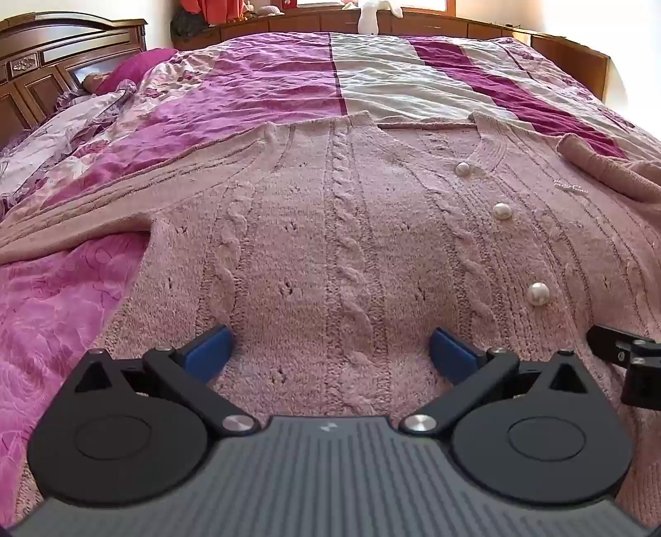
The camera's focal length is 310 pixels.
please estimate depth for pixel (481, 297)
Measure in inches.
about 5.9 in
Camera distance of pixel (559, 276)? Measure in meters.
about 0.149 m
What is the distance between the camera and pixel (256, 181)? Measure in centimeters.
about 25.0 cm
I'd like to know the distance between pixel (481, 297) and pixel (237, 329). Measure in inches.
about 5.0 in
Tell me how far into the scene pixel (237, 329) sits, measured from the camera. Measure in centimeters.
about 14.5 cm
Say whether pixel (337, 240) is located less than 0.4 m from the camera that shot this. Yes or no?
yes
